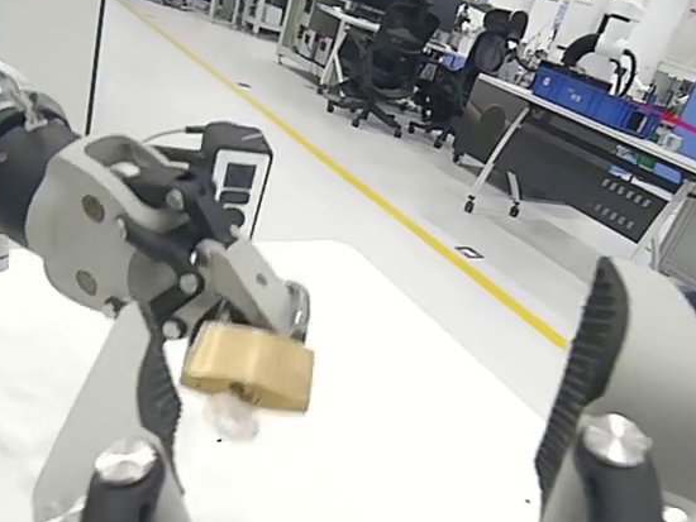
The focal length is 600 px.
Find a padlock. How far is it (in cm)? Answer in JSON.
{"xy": [248, 369], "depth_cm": 20.9}
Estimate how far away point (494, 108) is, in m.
4.269
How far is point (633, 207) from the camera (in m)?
3.037
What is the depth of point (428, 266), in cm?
282.3
